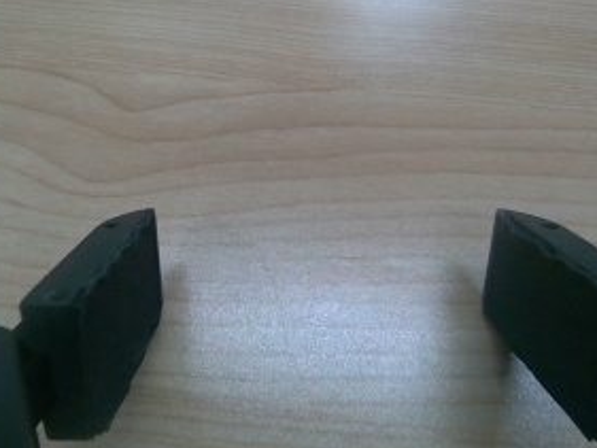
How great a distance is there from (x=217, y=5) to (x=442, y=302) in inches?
4.72

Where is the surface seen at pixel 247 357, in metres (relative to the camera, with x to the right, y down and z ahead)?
(-0.011, 0.030, 0.103)

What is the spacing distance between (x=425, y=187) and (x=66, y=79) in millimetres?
111

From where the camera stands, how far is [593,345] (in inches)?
2.60

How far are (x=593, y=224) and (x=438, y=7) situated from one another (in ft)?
0.284

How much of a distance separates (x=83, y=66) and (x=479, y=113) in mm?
121

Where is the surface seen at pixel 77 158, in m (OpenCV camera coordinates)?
(-0.061, -0.018, 0.125)

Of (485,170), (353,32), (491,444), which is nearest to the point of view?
(491,444)

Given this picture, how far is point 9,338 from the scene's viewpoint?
0.059m

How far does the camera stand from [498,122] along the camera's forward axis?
0.135m

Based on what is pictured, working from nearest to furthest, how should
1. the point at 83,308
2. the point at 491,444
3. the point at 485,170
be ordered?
the point at 83,308 → the point at 491,444 → the point at 485,170

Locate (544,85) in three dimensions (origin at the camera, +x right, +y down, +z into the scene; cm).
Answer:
(7.5, -4.2, 14.2)

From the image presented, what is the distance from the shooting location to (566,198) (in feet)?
0.409

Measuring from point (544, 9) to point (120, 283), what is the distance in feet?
0.536

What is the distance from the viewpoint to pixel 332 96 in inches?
5.41

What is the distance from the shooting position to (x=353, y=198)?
0.401 ft

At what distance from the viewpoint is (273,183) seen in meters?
0.123

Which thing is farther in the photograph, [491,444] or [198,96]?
[198,96]

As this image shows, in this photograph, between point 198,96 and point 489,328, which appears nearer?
point 489,328

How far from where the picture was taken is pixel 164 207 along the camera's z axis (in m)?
0.119

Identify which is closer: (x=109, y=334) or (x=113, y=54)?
(x=109, y=334)

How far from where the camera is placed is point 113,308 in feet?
0.233
